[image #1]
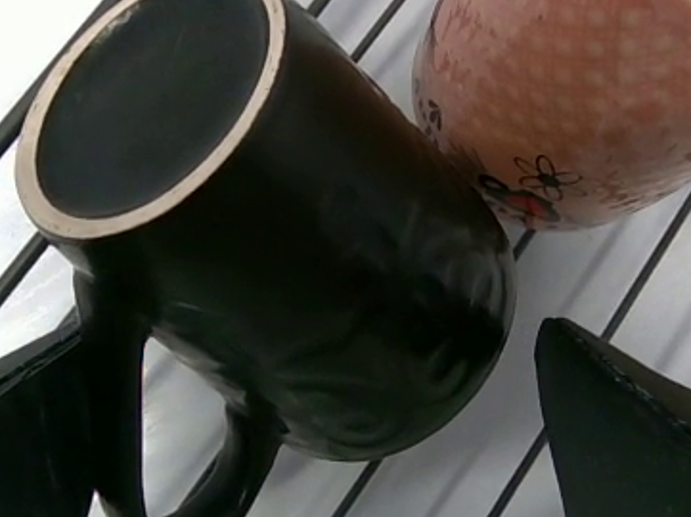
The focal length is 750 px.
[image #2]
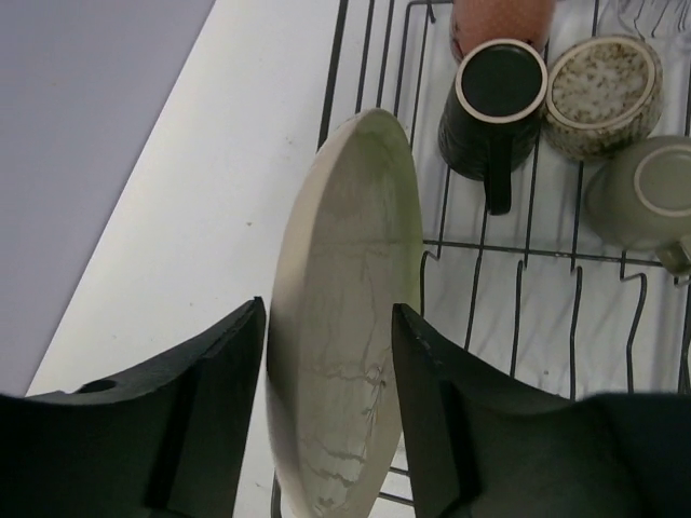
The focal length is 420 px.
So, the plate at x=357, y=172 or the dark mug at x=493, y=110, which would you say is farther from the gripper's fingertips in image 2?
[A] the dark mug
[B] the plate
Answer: [A]
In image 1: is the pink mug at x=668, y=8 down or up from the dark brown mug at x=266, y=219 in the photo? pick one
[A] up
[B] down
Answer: [A]
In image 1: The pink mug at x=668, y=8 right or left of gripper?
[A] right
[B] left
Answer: [A]
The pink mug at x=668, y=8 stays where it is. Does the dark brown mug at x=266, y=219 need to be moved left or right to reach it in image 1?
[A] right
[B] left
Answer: [A]
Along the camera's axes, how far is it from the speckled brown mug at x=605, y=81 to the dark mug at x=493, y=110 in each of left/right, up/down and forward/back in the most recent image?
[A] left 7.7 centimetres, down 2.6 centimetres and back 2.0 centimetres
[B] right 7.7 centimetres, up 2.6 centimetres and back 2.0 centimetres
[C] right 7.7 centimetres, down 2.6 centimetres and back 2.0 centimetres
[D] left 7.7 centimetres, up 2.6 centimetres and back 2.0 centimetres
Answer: [A]
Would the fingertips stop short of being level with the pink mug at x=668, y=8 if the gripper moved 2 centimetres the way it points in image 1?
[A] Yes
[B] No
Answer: [B]
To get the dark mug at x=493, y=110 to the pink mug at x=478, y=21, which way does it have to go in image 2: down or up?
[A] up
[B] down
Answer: [A]
